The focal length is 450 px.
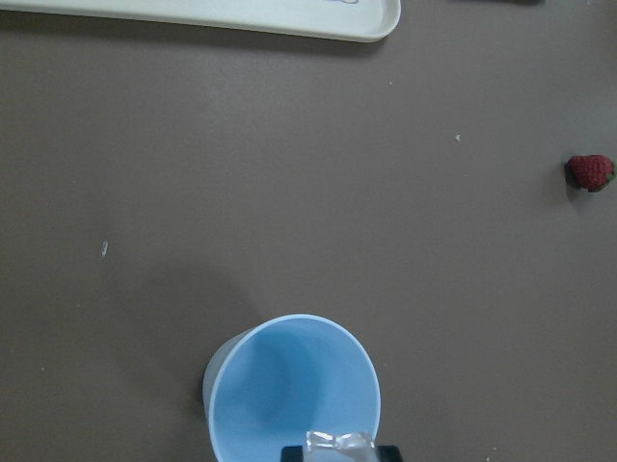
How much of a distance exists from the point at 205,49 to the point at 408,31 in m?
0.16

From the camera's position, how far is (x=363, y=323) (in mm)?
295

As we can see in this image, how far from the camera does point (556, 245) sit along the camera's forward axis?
14.67 inches

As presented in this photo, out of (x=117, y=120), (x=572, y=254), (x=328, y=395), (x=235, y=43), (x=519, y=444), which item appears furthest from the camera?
(x=572, y=254)

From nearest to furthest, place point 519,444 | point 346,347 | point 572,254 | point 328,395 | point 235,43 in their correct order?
point 346,347 < point 328,395 < point 235,43 < point 519,444 < point 572,254

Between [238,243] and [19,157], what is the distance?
0.413 feet

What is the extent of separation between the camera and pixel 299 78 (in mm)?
310

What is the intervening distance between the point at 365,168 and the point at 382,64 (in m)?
0.09

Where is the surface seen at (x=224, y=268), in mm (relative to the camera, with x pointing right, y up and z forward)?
(-51, -21, 268)

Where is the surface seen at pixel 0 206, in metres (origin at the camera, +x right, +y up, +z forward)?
(-0.160, 0.014, 0.231)

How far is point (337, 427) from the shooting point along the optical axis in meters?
0.22

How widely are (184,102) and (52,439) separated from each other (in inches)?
7.81

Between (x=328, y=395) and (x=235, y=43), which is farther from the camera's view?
(x=235, y=43)

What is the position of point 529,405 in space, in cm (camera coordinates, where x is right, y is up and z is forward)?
(16.4, -12.8, 33.3)

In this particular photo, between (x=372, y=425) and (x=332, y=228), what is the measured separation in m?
0.14

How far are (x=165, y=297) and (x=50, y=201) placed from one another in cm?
8.0

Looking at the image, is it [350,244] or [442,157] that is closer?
[350,244]

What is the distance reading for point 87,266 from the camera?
0.792 feet

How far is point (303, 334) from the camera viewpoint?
229 millimetres

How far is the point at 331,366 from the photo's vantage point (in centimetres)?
22.6

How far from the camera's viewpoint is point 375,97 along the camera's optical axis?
13.03 inches

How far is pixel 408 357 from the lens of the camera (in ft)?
0.99

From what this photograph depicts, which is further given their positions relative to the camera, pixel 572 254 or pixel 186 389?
pixel 572 254
